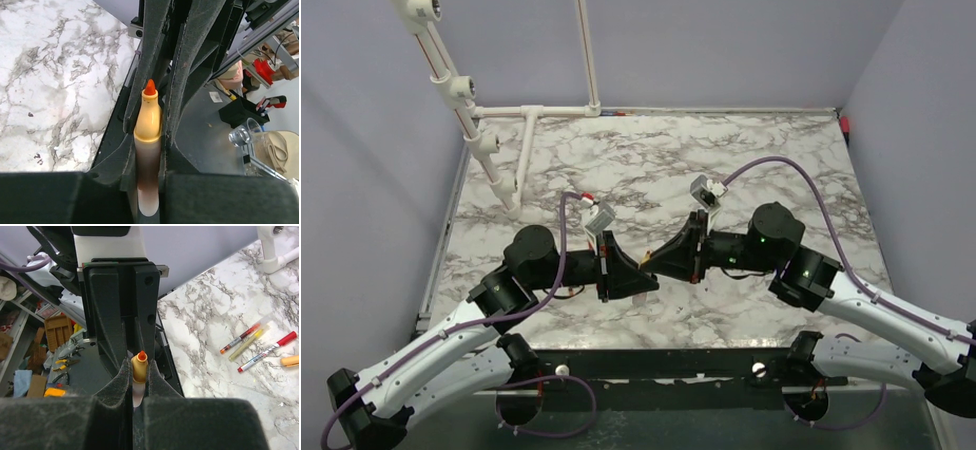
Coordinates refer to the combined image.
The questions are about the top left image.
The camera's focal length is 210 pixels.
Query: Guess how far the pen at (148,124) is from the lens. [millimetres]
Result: 99 mm.
